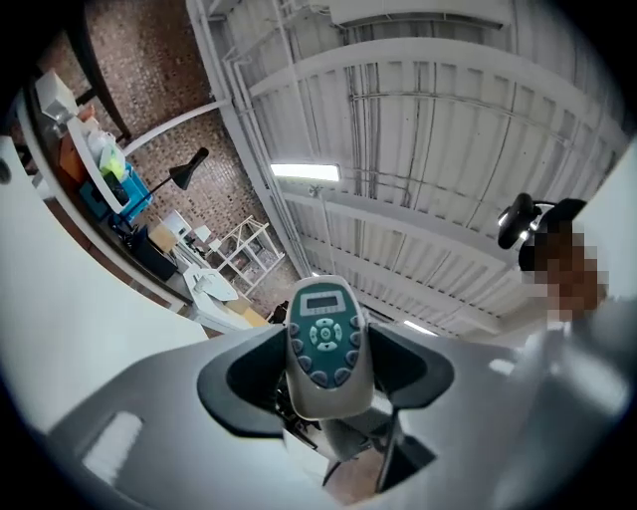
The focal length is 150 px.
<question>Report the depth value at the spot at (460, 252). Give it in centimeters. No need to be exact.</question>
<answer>~156 centimeters</answer>
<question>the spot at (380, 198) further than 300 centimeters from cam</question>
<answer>No</answer>
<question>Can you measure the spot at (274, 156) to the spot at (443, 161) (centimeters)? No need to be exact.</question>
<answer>~283 centimeters</answer>
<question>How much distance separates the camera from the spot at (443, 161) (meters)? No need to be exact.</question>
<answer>~1.25 meters</answer>
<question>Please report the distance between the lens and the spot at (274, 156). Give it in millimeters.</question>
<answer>~2642 millimeters</answer>
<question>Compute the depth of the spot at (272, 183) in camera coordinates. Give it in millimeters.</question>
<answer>~2725 millimeters</answer>
